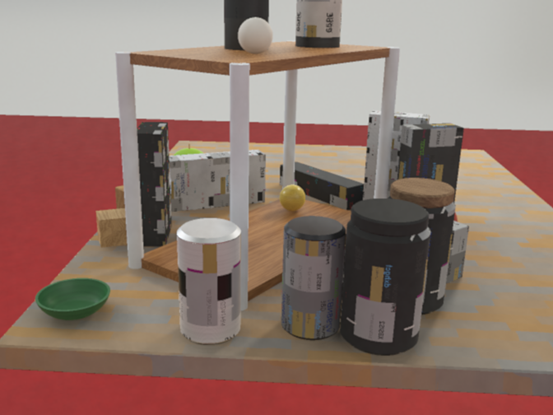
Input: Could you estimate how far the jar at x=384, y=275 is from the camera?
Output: About 58.6 centimeters.
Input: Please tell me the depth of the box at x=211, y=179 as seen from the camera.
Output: About 103.3 centimeters.
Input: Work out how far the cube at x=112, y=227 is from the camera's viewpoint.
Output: About 86.8 centimeters.
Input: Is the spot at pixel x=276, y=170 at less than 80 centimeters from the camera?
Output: No.
